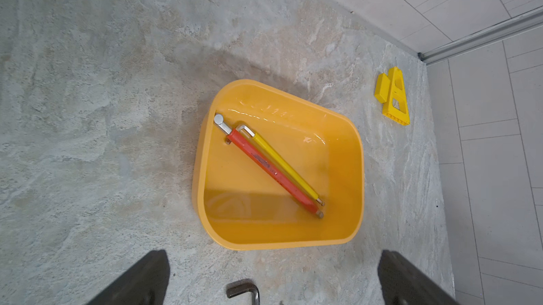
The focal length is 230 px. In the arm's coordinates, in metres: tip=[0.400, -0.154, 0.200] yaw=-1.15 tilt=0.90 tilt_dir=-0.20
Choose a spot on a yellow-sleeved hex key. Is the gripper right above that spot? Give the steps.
Yellow-sleeved hex key: pixel (260, 141)
Going straight down, the gripper lands at: (169, 215)
Offset right in the image ≈ 0.104 m
Offset up in the image ≈ 0.083 m
Image right, in the arm's axes = (cos(yaw), sin(yaw)) = (cos(-1.15), sin(-1.15)) = (0.408, -0.913)
Image up, in the arm's axes = (-sin(yaw), cos(yaw)) = (0.913, 0.408)
Move = offset right * image right + offset up * image up = 0.104 * (0.408, -0.913) + 0.083 * (0.913, 0.408) = (0.118, -0.061) m
New position = tip + move = (0.400, -0.154) + (0.118, -0.061) = (0.518, -0.215) m
Distance to move = sqrt(0.118^2 + (-0.061)^2) = 0.133 m
Lined up (within 0.02 m)? 0.133 >= 0.02, so no
